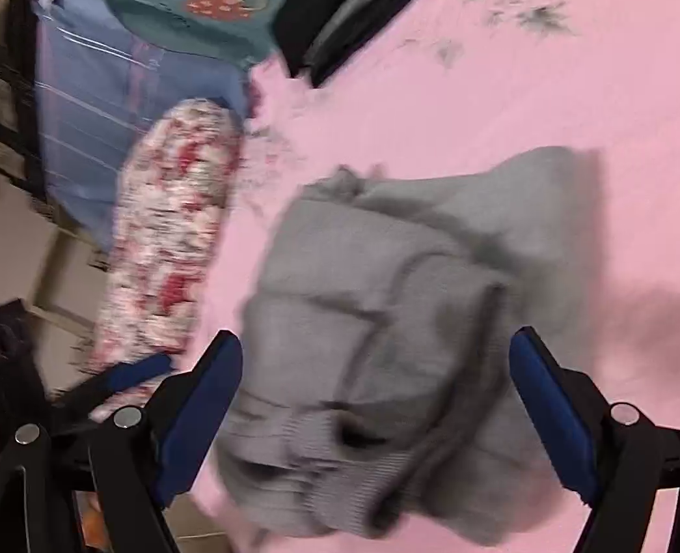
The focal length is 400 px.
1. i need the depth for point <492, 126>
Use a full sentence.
The scene depth at point <492, 126> is 247 mm.
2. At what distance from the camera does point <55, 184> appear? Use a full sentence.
The camera is separated from point <55, 184> by 1478 mm.
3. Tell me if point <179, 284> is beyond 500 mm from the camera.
yep
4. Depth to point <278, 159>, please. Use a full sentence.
Point <278, 159> is at a depth of 607 mm.
